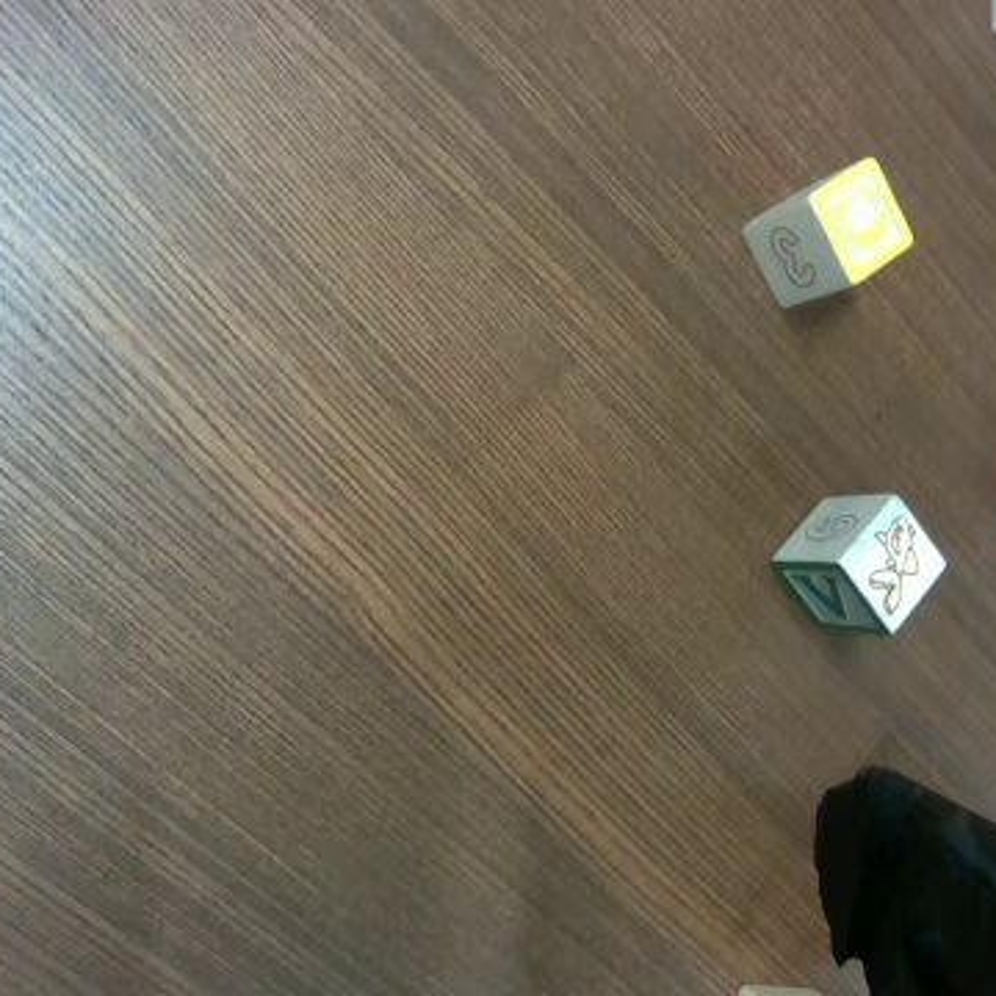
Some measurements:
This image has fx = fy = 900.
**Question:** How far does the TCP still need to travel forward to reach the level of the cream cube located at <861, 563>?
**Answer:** 153 mm.

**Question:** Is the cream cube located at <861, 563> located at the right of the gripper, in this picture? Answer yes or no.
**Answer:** Yes.

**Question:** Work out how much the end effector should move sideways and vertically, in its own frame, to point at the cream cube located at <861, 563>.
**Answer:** 131 mm right, 57 mm down.

